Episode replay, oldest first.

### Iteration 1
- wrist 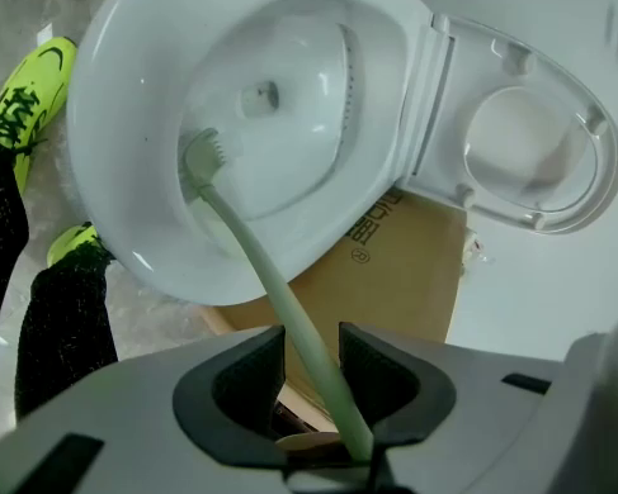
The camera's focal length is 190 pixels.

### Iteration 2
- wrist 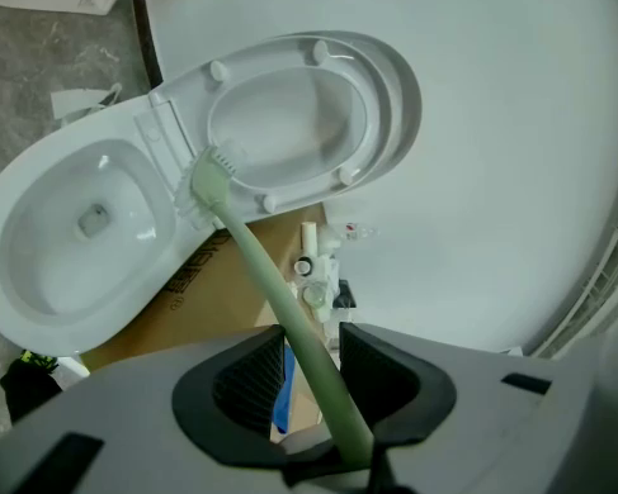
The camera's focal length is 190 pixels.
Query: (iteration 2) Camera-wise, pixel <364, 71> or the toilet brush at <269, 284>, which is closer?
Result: toilet brush at <269, 284>
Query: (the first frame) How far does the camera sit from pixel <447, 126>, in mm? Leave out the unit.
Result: 299
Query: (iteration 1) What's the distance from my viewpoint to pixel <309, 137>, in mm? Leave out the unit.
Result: 382
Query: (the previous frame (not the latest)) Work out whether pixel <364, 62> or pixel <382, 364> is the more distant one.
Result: pixel <364, 62>
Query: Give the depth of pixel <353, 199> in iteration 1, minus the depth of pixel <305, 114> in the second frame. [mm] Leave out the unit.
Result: -52
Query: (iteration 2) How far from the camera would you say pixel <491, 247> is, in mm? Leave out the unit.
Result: 666
